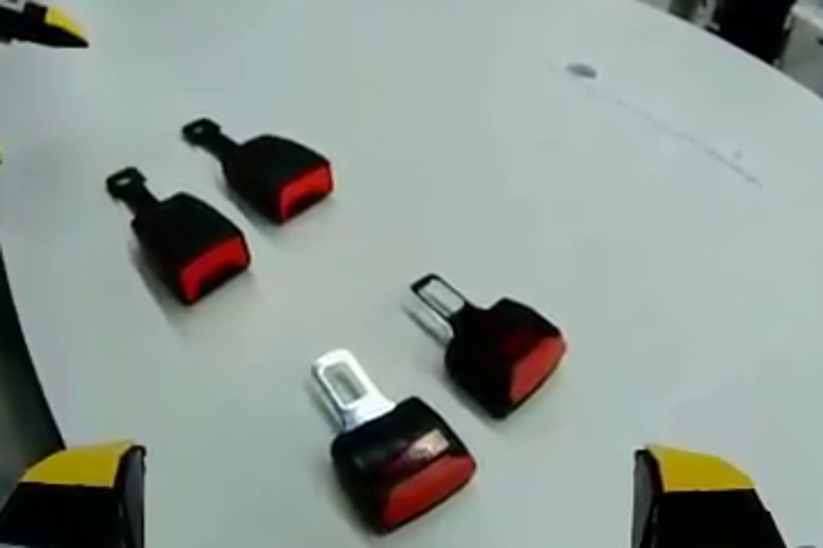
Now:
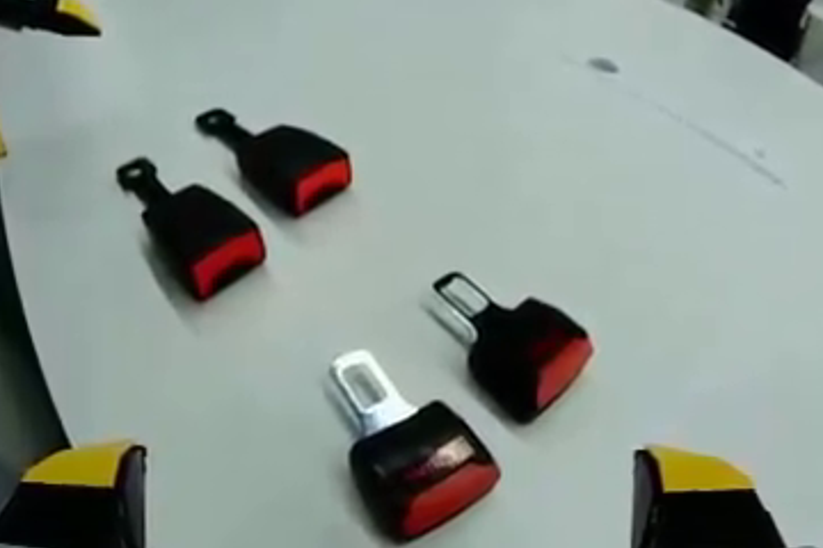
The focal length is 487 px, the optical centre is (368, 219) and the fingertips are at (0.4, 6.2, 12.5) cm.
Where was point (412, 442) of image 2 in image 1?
[389, 435]
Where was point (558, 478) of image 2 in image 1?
[535, 470]
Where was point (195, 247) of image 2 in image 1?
[182, 253]
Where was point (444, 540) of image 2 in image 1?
[423, 530]
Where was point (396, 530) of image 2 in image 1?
[376, 522]
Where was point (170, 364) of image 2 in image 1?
[159, 366]
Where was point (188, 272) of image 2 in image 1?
[176, 278]
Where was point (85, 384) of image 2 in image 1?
[78, 387]
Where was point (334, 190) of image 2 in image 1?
[316, 197]
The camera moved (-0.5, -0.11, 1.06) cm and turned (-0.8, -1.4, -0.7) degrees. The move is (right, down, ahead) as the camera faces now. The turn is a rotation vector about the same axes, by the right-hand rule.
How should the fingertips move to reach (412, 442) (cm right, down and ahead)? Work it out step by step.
Match in image 1: (389, 435)
Lens distortion: too large to triangulate
Depth by eye ~ 18.5 cm
Right of the camera ~ 1.8 cm
Down from the camera ~ 9.2 cm
From the fingertips = (right, down, depth) - fingertips = (1.8, 9.2, 18.5) - (0.4, 6.2, 12.5) = (1.4, 3.0, 6.0) cm
Between the fingers? no
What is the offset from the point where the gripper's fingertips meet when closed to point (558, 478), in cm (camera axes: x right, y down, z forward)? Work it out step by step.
Match in image 1: (535, 470)
Lens distortion: too large to triangulate
Depth by eye ~ 19.5 cm
Right of the camera ~ 9.0 cm
Down from the camera ~ 12.3 cm
From the fingertips = (right, down, depth) - fingertips = (9.0, 12.3, 19.5) - (0.4, 6.2, 12.5) = (8.6, 6.1, 7.0) cm
Between the fingers? no
